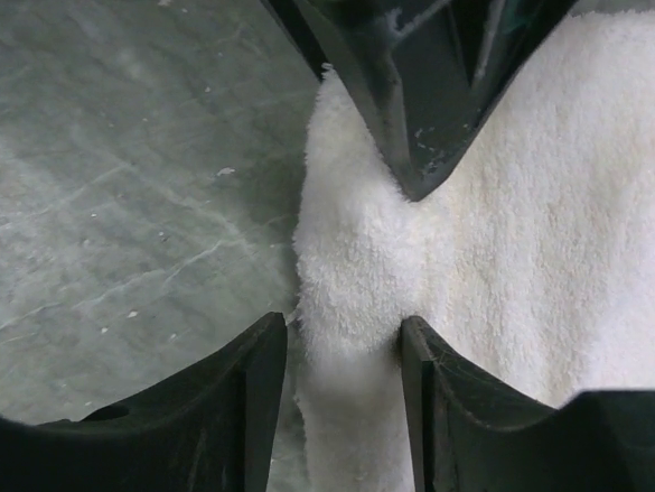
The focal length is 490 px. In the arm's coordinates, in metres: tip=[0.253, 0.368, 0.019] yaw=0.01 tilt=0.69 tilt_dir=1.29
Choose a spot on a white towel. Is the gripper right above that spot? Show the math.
White towel: pixel (608, 258)
Where the gripper would land: (342, 327)
Offset right in the picture ~ 0.093 m
Offset up in the picture ~ 0.017 m
Picture right, in the arm's axes = (cos(yaw), sin(yaw)) = (cos(0.01), sin(0.01)) = (1.000, 0.010)
Picture up, in the arm's axes = (-sin(yaw), cos(yaw)) = (-0.010, 1.000)
Move = offset right * picture right + offset up * picture up = 0.093 * (1.000, 0.010) + 0.017 * (-0.010, 1.000) = (0.093, 0.018) m
New position = tip + move = (0.253, 0.368) + (0.093, 0.018) = (0.346, 0.386) m
Length of the move = sqrt(0.093**2 + 0.018**2) = 0.095 m
Lined up (within 0.02 m)? 0.095 >= 0.02, so no
